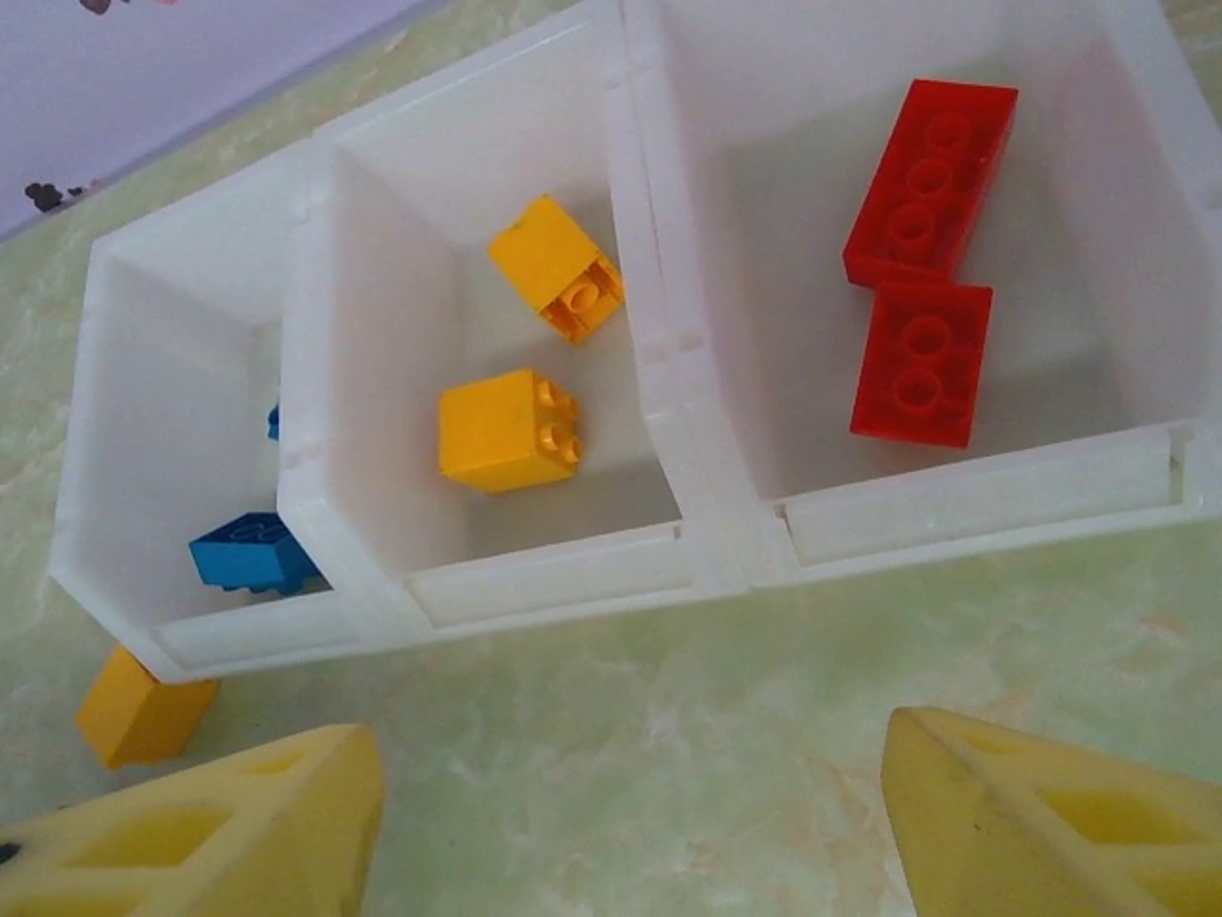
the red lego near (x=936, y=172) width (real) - 0.034 meters
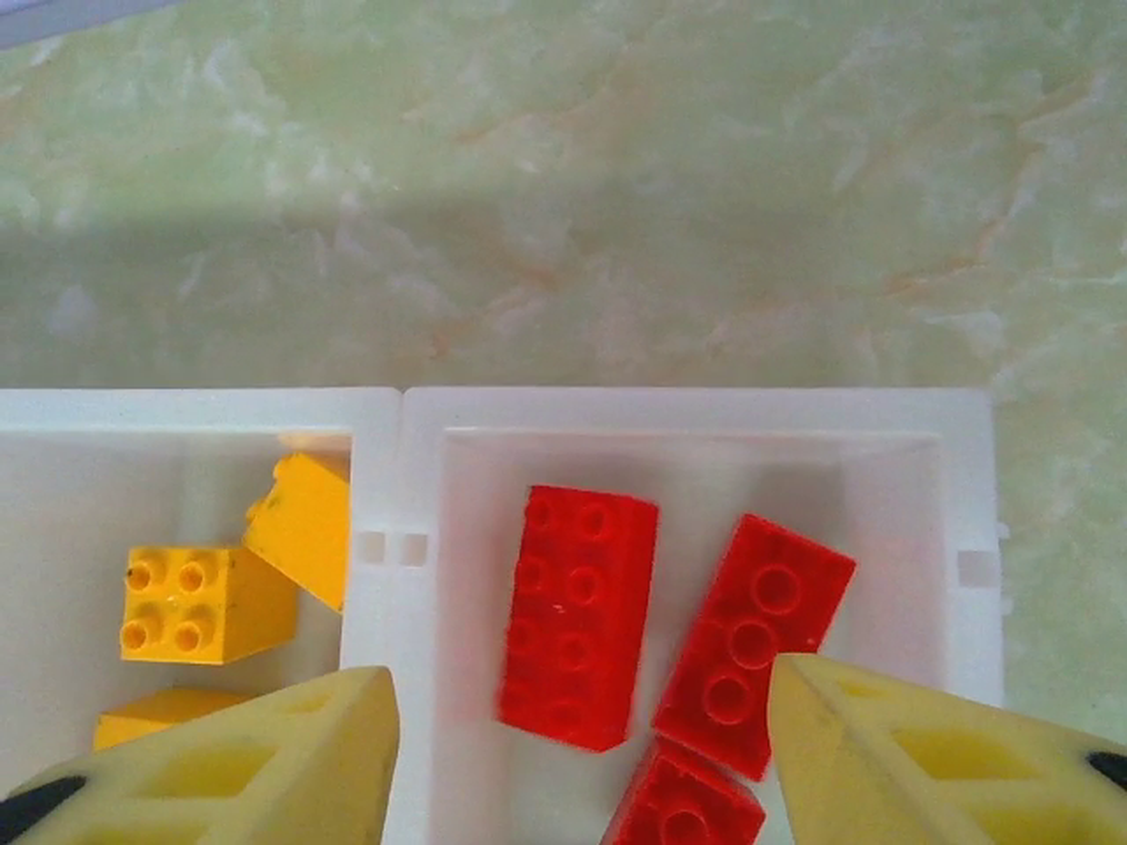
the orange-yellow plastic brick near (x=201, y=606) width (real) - 0.032 meters
